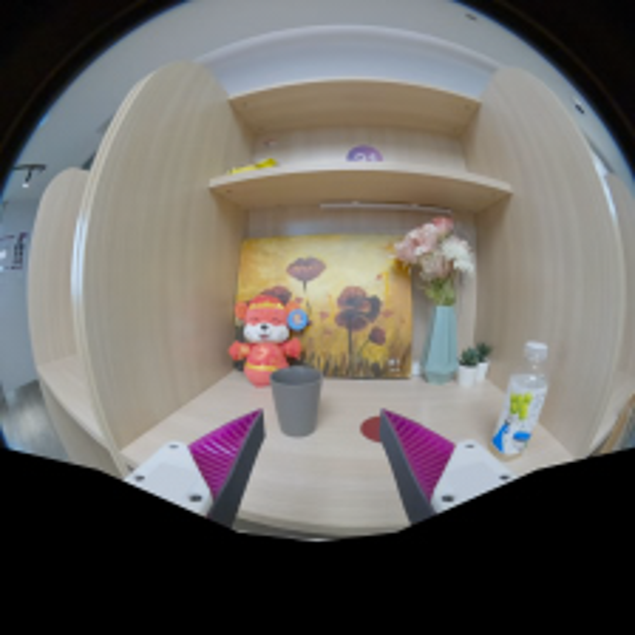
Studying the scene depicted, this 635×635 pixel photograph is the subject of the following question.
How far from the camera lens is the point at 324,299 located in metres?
0.673

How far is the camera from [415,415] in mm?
439

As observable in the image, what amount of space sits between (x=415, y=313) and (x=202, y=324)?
592 millimetres

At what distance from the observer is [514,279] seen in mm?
451

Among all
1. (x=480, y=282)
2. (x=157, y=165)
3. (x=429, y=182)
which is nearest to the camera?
(x=157, y=165)

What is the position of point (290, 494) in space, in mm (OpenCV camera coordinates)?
(-34, 219, 246)

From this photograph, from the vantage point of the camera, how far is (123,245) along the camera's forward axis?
11.36 inches

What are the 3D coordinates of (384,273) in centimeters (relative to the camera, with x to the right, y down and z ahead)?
(17.9, -11.7, 65.4)

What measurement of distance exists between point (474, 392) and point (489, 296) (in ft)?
0.922

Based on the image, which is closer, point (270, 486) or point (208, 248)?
point (270, 486)

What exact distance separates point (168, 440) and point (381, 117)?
1010 millimetres

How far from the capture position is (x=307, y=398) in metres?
0.363

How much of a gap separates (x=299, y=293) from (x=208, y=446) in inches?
23.56

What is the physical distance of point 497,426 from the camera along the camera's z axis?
0.916ft

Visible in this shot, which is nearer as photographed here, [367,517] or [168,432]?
[367,517]

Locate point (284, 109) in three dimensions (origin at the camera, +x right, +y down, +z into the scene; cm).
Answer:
(-10.5, -65.2, 56.4)

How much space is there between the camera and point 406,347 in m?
0.630

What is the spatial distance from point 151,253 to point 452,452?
1.594 ft

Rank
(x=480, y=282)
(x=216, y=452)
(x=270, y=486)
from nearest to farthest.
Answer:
(x=216, y=452) → (x=270, y=486) → (x=480, y=282)

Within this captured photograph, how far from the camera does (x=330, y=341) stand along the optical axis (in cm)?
66.0

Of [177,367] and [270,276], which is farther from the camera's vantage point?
[270,276]

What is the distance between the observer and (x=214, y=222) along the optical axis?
1.844 ft

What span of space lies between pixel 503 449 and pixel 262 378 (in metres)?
0.534
